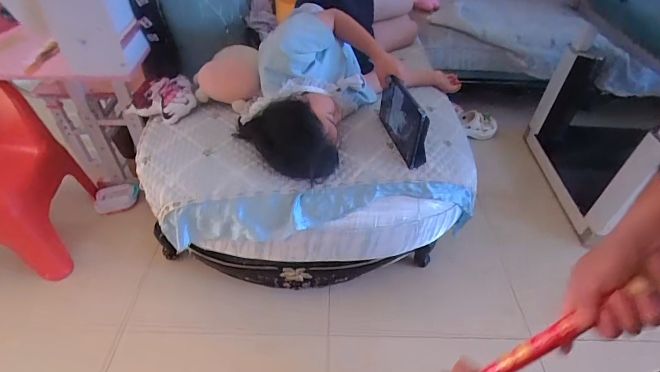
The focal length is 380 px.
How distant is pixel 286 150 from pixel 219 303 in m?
0.538

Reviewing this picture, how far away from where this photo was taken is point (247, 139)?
1.029m

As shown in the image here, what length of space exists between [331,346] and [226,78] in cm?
85.0

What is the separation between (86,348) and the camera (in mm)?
1073

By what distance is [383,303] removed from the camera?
118.2cm

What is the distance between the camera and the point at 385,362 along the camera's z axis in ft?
3.595

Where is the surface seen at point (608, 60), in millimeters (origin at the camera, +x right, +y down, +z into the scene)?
(1184, -533, 1606)

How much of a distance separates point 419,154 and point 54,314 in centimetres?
117.1

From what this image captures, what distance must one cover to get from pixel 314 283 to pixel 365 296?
18.6 centimetres

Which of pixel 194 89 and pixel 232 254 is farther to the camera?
pixel 194 89

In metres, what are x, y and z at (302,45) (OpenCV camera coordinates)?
(-0.070, -0.365, 0.981)

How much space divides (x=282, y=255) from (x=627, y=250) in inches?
28.52

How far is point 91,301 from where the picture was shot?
116.7 cm

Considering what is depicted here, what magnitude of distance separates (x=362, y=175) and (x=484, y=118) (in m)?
1.129

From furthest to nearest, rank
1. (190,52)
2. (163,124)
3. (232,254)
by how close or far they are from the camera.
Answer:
(190,52)
(163,124)
(232,254)

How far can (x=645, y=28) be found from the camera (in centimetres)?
120.0

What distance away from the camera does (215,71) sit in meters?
1.094

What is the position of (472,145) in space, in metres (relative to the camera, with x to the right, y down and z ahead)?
(0.703, -0.199, 1.859)

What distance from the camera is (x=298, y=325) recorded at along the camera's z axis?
112.1 centimetres

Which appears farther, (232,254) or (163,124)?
(163,124)

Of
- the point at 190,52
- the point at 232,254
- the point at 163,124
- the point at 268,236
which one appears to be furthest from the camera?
the point at 190,52

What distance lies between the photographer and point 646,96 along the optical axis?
184.8 centimetres
